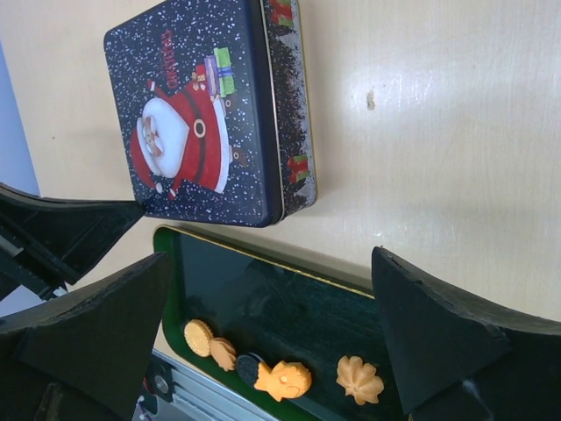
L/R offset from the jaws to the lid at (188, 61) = left 6.2 cm
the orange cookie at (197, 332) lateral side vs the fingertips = left
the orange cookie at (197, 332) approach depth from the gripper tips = 7.7 cm
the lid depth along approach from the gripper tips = 16.1 cm
